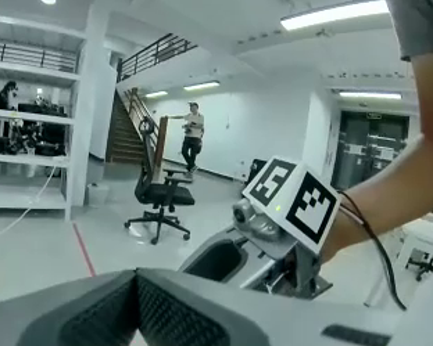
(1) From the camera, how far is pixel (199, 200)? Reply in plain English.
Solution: That's 3.88 m.
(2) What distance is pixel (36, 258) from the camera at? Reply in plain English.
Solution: Close to 1.05 m.
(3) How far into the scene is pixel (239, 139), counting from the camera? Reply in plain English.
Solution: I'd say 5.33 m.
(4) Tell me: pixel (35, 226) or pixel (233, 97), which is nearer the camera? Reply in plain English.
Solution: That's pixel (35, 226).
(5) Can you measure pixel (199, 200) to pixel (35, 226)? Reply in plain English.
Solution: About 2.80 m, straight-line.
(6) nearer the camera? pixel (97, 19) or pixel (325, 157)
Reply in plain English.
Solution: It's pixel (97, 19).
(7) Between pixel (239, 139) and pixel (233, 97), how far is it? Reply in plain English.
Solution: About 1.11 m.
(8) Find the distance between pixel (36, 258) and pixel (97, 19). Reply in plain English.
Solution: About 2.74 m.
